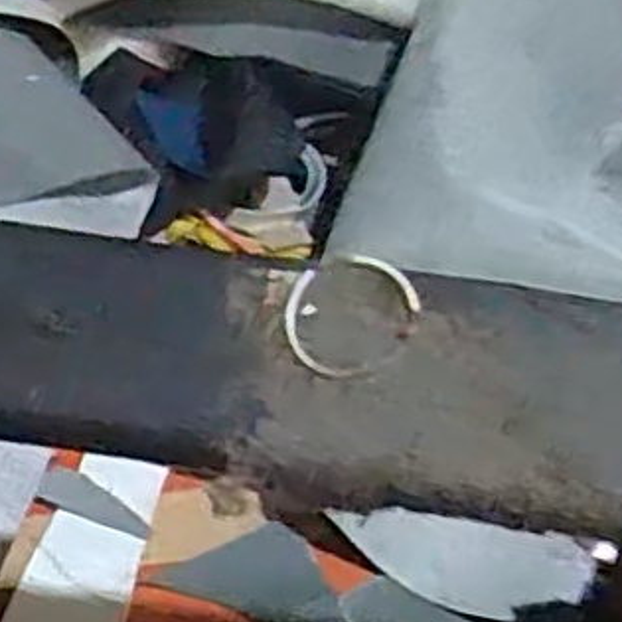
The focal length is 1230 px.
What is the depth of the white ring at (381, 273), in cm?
26.9
